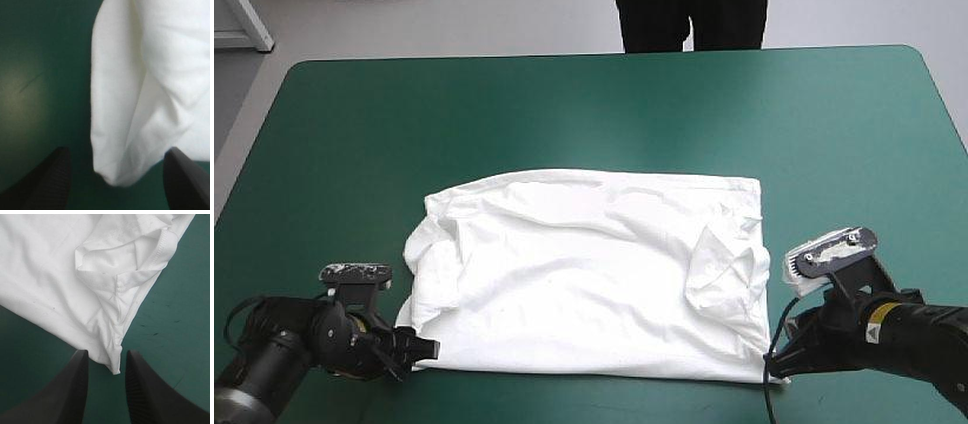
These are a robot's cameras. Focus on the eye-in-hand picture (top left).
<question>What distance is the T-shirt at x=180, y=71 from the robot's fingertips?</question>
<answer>approx. 5.6 cm</answer>
